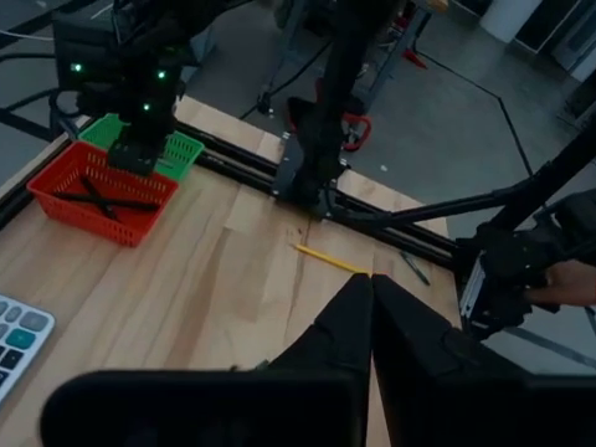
The depth of the surface at (375, 106) is 3.2 m.
The depth of the surface at (400, 114) is 3.3 m.
The depth of the surface at (397, 160) is 2.8 m.
The depth of the surface at (488, 180) is 3.1 m.
The depth of the surface at (479, 50) is 5.7 m.
